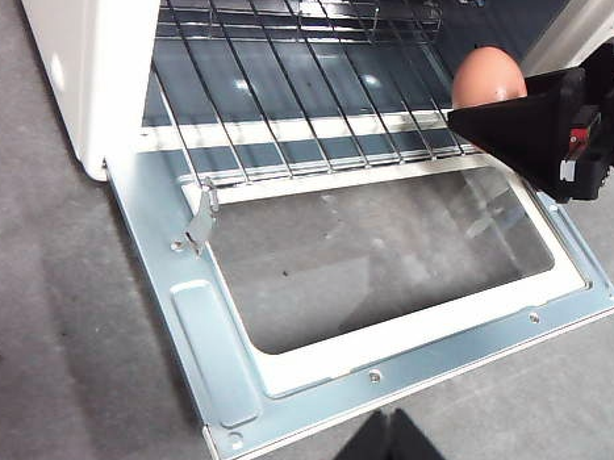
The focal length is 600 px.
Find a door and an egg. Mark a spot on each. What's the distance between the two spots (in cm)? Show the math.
Door: at (224, 347), depth ≈ 27.3 cm
Egg: at (488, 76), depth ≈ 37.0 cm
Offset in the image plane ≈ 20.8 cm
Depth offset = 37.0 − 27.3 = 9.7 cm
Distance = √(offset in the image plane² + depth offset²) = √(20.8² + 9.7²) = 23.0 cm
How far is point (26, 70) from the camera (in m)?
0.35
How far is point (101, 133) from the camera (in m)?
0.27
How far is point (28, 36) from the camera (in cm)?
35.8
